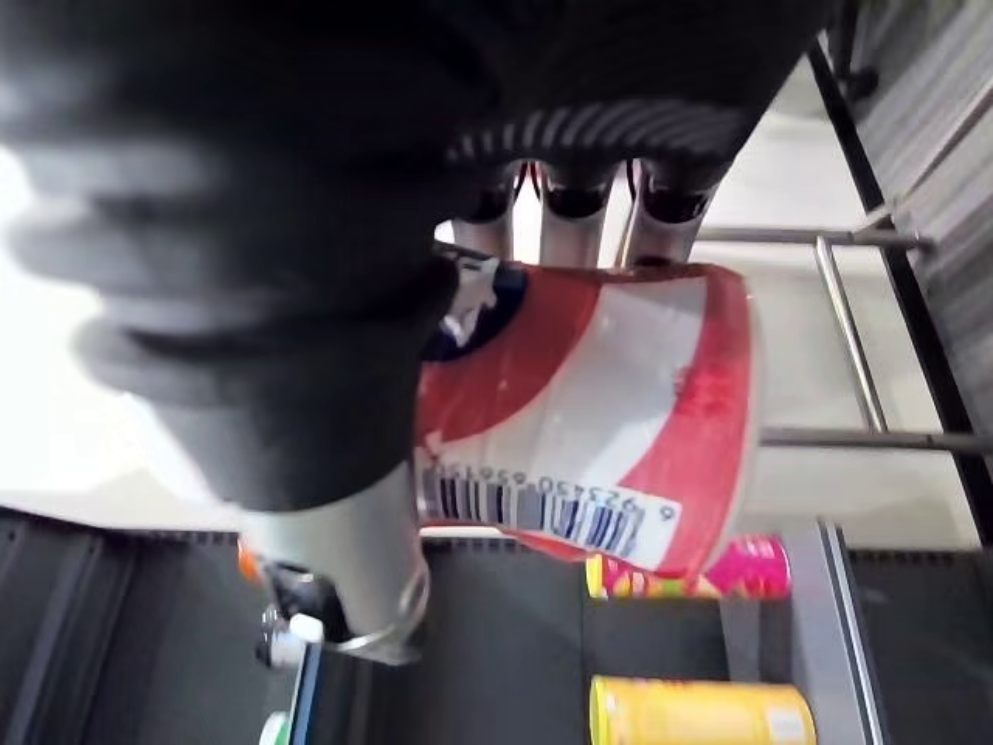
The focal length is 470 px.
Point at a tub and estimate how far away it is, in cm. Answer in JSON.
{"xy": [621, 419], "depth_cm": 8.7}
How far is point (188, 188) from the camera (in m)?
0.042
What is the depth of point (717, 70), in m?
0.062
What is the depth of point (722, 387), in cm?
8.5
